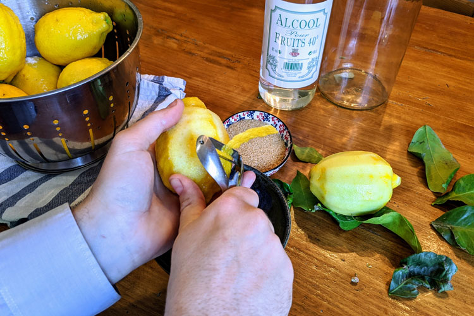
From the camera, how far is the black bowl at (265, 203)?
Answer:
about 55.4 cm
In the real world, how wide is the small floral ceramic bowl at (267, 121)?
Answer:
about 8.3 cm
I'd like to know the width of the lemon in colander at (71, 34).
Answer:
about 6.1 cm
Longest visible extent of the lemon in colander at (71, 34)?
Answer:
about 9.0 cm
